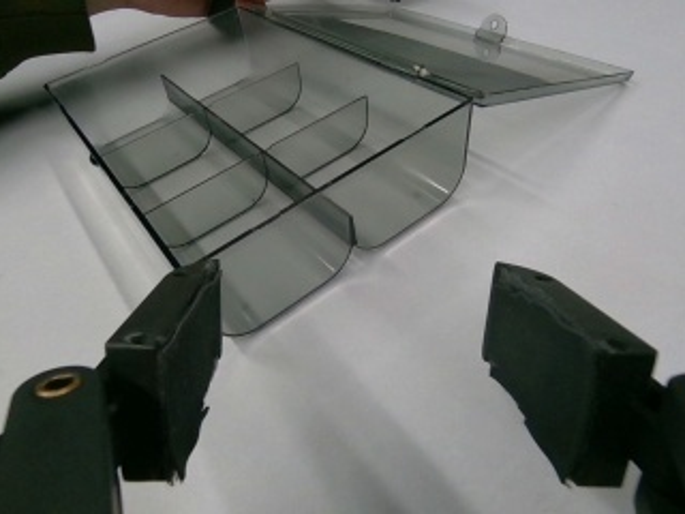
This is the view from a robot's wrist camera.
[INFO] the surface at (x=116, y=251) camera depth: 20.8 centimetres
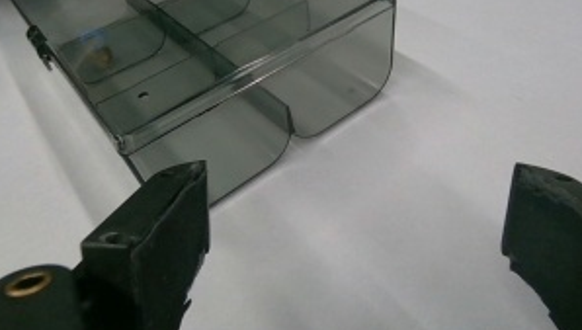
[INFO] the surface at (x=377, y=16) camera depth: 16.8 centimetres
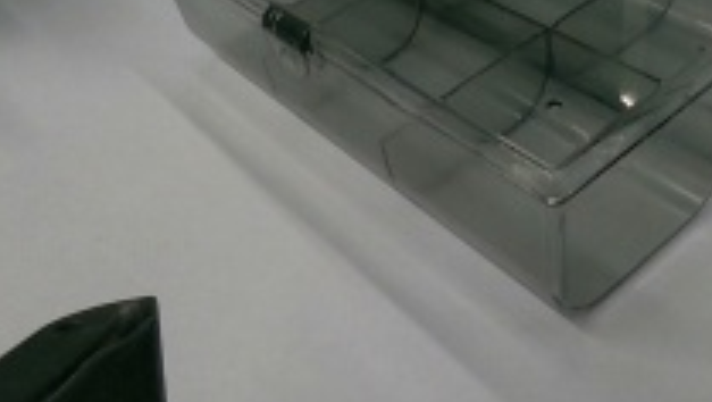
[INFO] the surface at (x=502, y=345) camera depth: 16.9 centimetres
